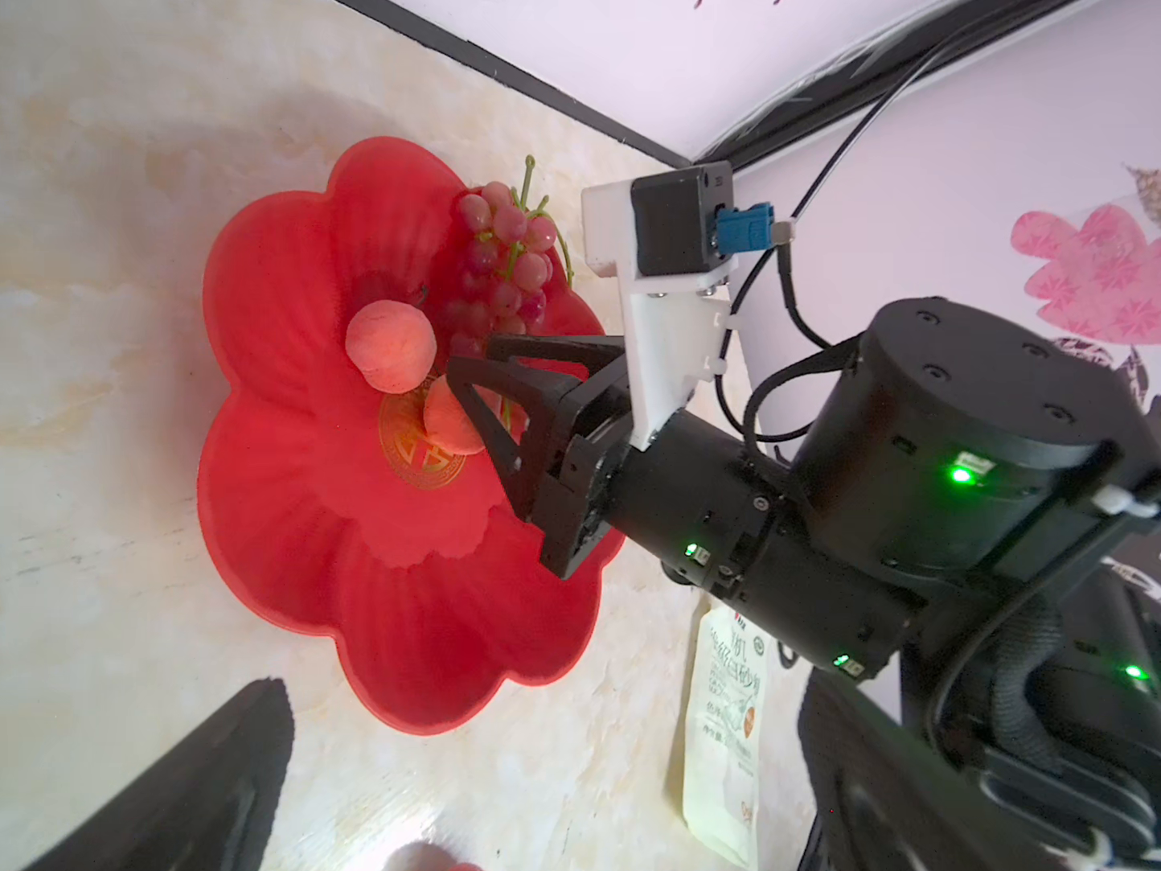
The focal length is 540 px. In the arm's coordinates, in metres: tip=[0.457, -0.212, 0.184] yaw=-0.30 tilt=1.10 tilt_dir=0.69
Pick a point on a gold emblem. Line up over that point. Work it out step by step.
Gold emblem: at (408, 458)
Going straight down, the gripper lands at: (202, 674)
Gap right in the picture ≈ 0.078 m
Gap up in the picture ≈ 0.093 m
Picture right, in the arm's axes = (cos(yaw), sin(yaw)) = (cos(-0.30), sin(-0.30)) = (0.955, -0.296)
Picture up, in the arm's axes = (-sin(yaw), cos(yaw)) = (0.296, 0.955)
Move = gap right * picture right + gap up * picture up = 0.078 * (0.955, -0.296) + 0.093 * (0.296, 0.955) = (0.102, 0.066) m
New position = tip + move = (0.457, -0.212) + (0.102, 0.066) = (0.559, -0.146) m
Length of the move = sqrt(0.102^2 + 0.066^2) = 0.121 m
Lined up already (within 0.02 m)? 0.121 >= 0.02, so no
